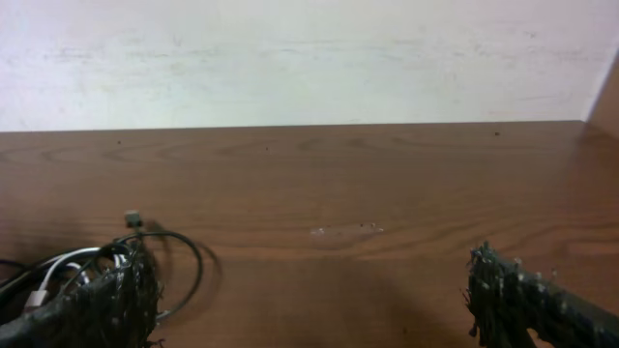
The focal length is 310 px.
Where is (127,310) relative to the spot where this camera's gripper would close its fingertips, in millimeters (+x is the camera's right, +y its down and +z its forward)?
(-48, 2, -11)

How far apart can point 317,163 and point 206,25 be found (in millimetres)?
300

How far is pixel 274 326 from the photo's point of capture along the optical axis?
26.2 cm

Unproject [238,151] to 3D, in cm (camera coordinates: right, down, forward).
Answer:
(-11.6, -3.7, 53.6)

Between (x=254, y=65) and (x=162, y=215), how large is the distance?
0.307m

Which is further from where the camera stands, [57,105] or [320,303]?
[57,105]

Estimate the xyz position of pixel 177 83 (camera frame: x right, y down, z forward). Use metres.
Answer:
(-0.236, -0.163, 0.571)

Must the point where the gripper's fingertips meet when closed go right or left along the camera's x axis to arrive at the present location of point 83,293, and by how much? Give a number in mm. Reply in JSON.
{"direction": "left", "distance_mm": 52}

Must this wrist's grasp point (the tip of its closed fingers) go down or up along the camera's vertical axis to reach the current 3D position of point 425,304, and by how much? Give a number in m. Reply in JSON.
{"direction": "down", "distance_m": 0.080}

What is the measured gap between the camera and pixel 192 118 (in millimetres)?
605

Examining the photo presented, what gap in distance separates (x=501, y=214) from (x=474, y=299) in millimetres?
333

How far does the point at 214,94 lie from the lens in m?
0.581

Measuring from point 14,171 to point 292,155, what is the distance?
1.504 ft

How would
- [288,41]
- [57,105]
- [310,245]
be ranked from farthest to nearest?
[57,105] → [288,41] → [310,245]

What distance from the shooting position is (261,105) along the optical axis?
0.594m

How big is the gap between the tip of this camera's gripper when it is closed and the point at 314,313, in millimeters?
195

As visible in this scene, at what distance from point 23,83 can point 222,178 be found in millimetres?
441

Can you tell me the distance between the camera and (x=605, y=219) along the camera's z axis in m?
0.352

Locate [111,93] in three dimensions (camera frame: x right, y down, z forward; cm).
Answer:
(-36.2, -14.8, 57.8)

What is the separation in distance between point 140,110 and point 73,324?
61.2 centimetres

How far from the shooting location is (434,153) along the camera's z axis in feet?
1.649

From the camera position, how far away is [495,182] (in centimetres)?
42.5

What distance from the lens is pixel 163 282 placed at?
0.305 m

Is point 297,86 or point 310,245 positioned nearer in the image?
point 310,245

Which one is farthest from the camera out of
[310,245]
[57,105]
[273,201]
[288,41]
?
[57,105]

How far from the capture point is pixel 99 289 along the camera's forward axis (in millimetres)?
76

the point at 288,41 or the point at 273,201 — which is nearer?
the point at 273,201
